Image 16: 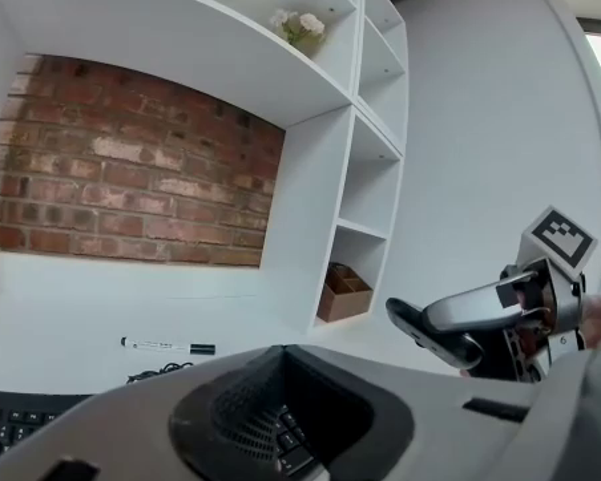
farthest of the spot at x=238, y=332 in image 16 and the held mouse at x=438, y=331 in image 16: the spot at x=238, y=332 in image 16
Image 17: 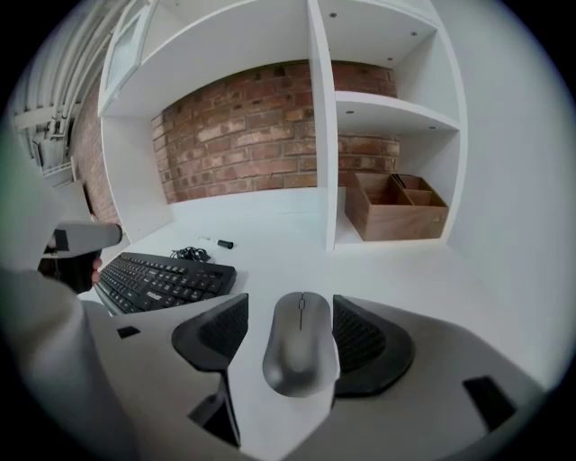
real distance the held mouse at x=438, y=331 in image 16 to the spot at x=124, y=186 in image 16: 605 mm
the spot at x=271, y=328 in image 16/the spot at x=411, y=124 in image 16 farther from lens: the spot at x=411, y=124 in image 16
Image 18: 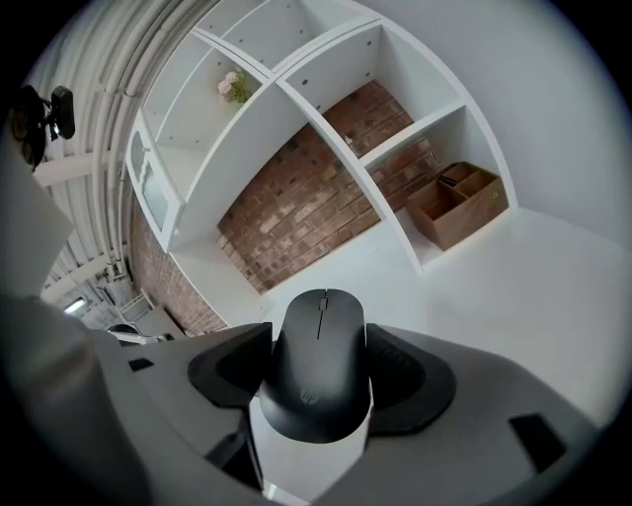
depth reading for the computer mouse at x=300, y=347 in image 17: 95 mm
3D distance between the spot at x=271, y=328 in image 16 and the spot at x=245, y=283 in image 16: 185 mm
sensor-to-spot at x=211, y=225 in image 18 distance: 616 mm
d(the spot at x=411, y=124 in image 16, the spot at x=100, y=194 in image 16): 905 mm
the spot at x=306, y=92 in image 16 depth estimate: 371 mm
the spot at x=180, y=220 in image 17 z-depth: 536 mm
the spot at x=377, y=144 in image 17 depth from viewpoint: 394 mm
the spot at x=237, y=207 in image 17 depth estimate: 489 mm
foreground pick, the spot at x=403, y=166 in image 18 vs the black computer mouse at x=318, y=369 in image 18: the black computer mouse at x=318, y=369 in image 18
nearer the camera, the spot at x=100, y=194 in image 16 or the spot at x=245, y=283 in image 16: the spot at x=100, y=194 in image 16
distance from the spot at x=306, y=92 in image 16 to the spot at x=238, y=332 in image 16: 510 mm
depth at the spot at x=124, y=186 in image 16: 365 mm
